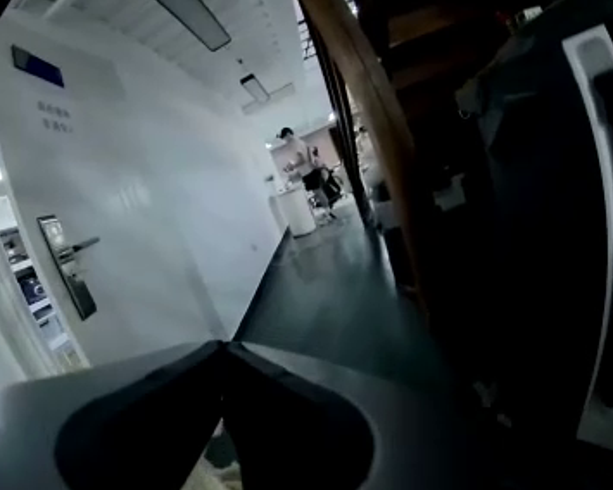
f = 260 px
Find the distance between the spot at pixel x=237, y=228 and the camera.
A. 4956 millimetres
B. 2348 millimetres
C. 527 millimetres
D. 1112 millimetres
B.
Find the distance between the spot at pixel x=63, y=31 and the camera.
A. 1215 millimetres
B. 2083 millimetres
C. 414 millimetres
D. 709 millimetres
D.
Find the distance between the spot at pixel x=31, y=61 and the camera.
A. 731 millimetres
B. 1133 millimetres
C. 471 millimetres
C.
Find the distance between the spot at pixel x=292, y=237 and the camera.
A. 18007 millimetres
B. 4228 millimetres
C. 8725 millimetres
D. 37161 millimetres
B.
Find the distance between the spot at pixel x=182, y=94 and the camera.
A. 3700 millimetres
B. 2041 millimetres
B.
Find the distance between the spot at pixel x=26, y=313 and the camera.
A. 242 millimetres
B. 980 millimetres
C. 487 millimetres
C.
